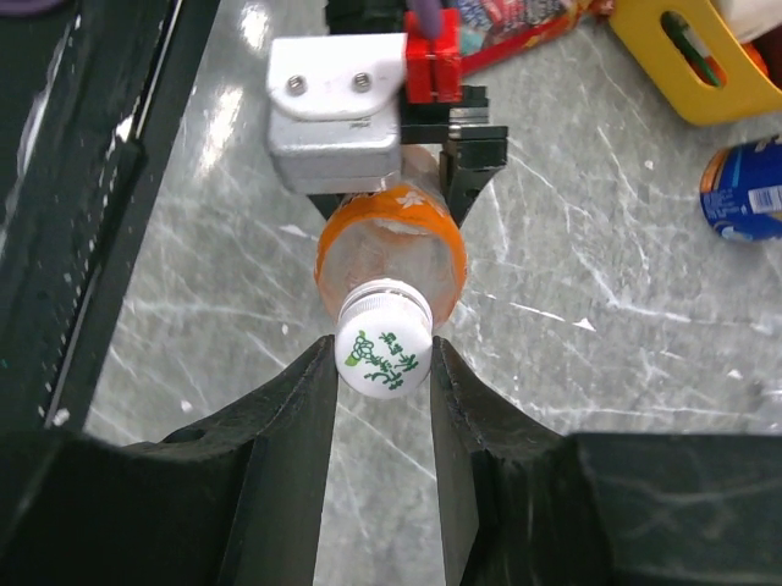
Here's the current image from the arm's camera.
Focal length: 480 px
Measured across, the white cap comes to 2.7cm.
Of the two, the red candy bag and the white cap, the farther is the red candy bag.
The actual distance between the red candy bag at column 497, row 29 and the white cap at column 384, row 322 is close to 37.5cm.
